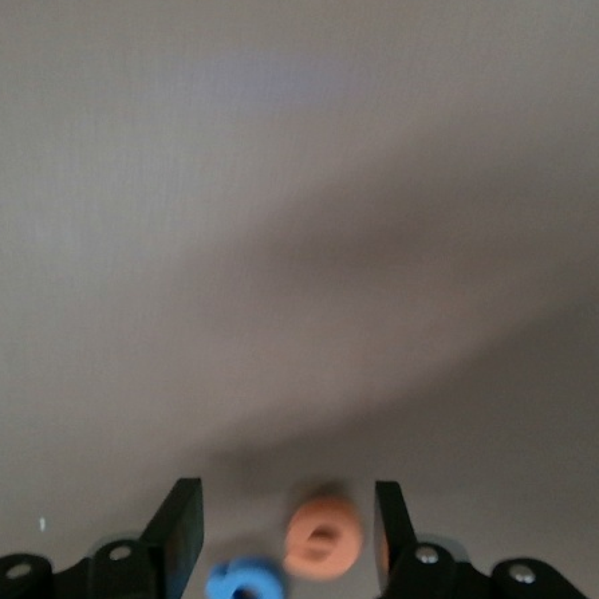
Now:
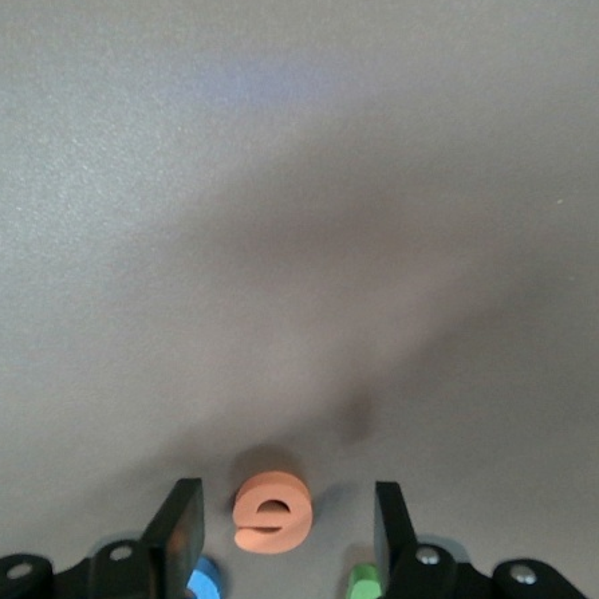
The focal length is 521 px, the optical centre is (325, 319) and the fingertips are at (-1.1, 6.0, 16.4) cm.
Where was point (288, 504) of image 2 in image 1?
[338, 530]
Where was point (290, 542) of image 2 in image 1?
[340, 567]
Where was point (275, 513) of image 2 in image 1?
[326, 539]
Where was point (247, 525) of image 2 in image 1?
[301, 550]
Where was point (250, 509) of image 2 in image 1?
[304, 534]
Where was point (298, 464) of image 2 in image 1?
[344, 487]
